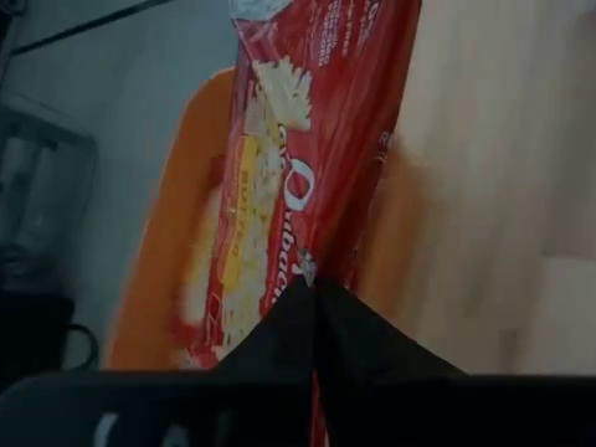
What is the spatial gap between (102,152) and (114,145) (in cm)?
12.9

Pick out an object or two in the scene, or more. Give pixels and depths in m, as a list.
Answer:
- bag (309,266): 0.103 m

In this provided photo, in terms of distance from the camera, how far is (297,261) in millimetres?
107

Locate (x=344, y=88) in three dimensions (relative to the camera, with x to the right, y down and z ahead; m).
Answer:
(0.012, -0.034, 0.103)

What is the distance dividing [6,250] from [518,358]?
267.5cm

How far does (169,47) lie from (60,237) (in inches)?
51.77

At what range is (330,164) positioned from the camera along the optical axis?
102mm

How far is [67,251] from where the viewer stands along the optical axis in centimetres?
230.6

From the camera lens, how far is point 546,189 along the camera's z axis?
27.5cm

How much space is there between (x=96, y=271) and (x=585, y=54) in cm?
224.4

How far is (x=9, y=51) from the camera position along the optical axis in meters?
3.50

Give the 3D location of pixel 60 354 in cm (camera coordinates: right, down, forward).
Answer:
(-127.9, 70.4, 208.4)

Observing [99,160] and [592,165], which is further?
[99,160]

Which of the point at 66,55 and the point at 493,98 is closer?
the point at 493,98

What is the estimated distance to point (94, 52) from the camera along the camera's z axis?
271.9 cm

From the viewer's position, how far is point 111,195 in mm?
2173

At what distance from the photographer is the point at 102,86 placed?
252.4 cm

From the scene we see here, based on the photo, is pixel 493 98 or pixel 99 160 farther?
pixel 99 160
